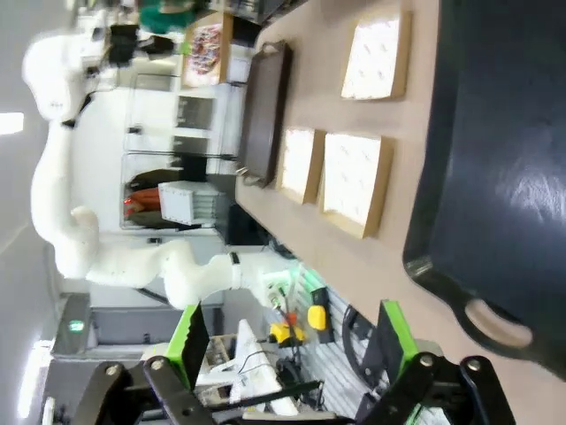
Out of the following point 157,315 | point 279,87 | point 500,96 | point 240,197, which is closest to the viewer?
point 500,96

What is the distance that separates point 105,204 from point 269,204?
12.309 ft

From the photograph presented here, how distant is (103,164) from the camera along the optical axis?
11.903 ft

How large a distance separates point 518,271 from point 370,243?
9.38 inches

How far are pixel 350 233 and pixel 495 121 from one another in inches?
10.54

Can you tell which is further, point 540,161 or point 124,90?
point 124,90

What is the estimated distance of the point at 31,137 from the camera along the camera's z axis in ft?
8.546

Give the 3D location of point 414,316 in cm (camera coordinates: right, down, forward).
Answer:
(16.9, 12.6, 38.1)

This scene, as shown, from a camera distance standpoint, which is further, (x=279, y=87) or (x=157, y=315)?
(x=157, y=315)

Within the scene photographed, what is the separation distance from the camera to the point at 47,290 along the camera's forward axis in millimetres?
3207

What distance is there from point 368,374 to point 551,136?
0.617 metres

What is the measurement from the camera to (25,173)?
2.552m

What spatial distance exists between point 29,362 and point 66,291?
154.3 centimetres

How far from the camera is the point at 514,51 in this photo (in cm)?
23.4

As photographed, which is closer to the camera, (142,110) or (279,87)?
(279,87)

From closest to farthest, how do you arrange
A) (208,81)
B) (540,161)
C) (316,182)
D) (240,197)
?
(540,161) → (208,81) → (316,182) → (240,197)

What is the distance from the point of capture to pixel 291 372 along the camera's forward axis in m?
0.927

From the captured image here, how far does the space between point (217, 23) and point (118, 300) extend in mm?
4610

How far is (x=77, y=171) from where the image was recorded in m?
3.506

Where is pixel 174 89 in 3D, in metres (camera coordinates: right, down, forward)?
(-1.399, -1.649, 3.703)

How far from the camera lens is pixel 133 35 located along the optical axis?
1.627 feet

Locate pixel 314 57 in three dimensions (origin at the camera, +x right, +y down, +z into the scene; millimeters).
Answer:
(64, -346, 624)

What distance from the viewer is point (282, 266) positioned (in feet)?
3.312
